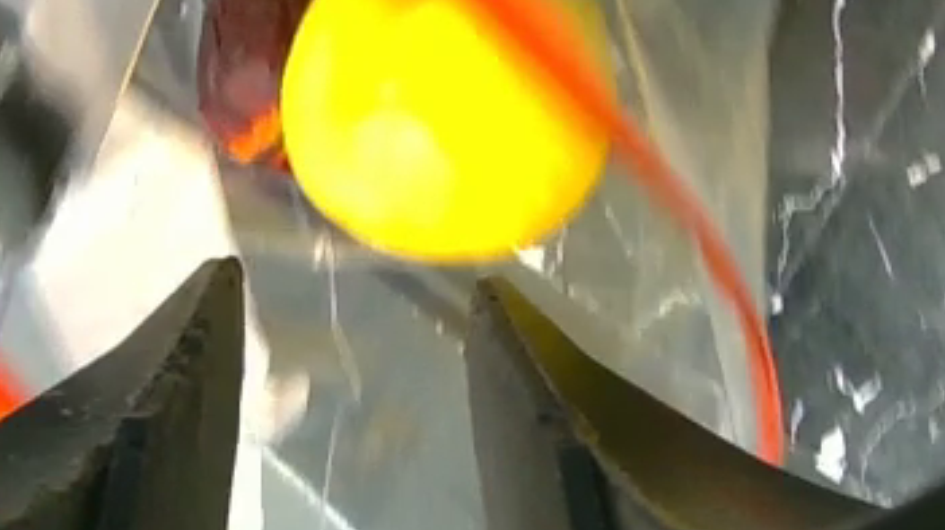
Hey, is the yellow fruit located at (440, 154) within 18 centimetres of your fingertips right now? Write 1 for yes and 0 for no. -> 1
